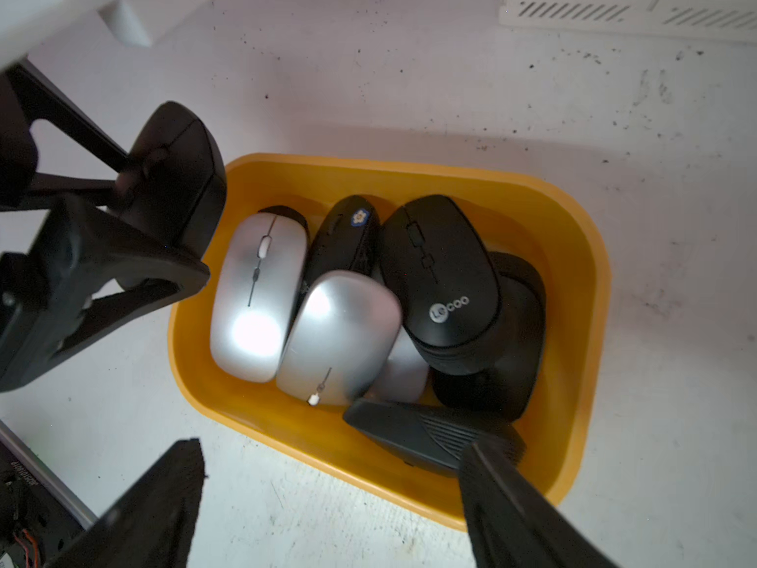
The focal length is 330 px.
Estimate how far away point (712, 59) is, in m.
0.200
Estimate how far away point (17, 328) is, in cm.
9.3
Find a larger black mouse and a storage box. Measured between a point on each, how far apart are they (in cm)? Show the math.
Larger black mouse: at (440, 276), depth ≈ 18.1 cm
Storage box: at (528, 220), depth ≈ 18.7 cm
Gap across the image ≈ 6.0 cm
Depth gap = 18.7 - 18.1 = 0.6 cm
Distance = √(gap across the image² + depth gap²) = √(6.0² + 0.6²) = 6.0 cm
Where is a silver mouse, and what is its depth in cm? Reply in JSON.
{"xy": [260, 276], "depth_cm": 22.2}
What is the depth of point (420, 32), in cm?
26.7
